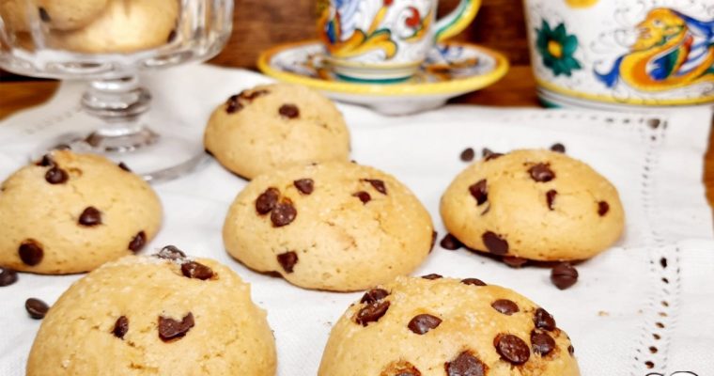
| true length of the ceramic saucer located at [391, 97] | 4.6 inches. |
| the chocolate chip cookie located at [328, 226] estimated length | 3.0 inches. |
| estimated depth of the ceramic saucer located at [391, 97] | 22.1 inches. |
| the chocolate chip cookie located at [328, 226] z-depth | 17.6 inches. |
